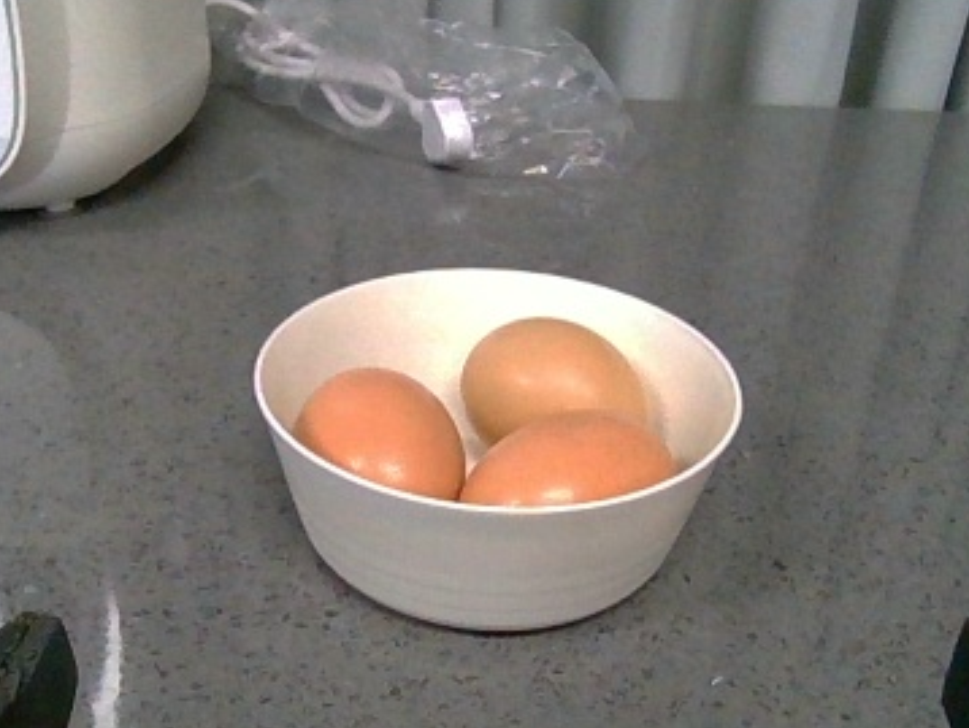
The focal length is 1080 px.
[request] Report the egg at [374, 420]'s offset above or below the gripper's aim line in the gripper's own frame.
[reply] down by 6.2 cm
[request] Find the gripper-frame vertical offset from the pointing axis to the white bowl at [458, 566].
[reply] down by 7.5 cm
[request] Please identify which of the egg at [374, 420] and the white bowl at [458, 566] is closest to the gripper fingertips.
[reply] white bowl
